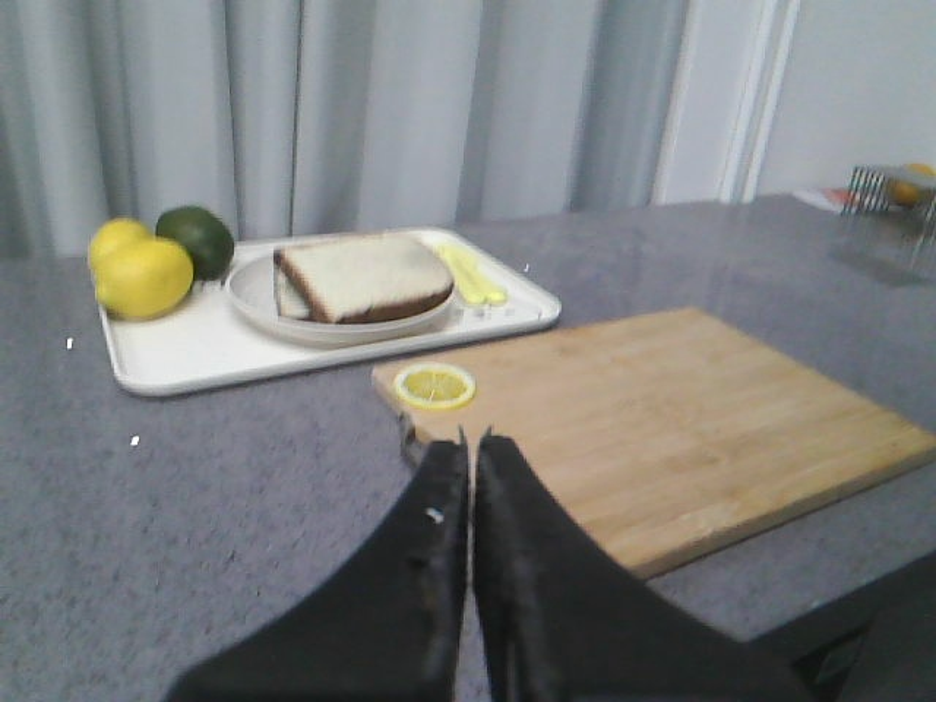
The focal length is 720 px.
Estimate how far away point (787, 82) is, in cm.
110.0
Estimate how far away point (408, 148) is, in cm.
88.9
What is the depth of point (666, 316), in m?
0.655
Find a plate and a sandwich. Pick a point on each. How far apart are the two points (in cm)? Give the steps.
Plate: at (249, 285), depth: about 64.6 cm
Sandwich: at (361, 278), depth: about 60.0 cm
Difference in the image plane: about 10.8 cm
Depth difference = 64.6 - 60.0 = 4.6 cm
Straight-line distance = sqrt(difference in the image plane^2 + depth difference^2) = sqrt(10.8^2 + 4.6^2) = 11.7 cm
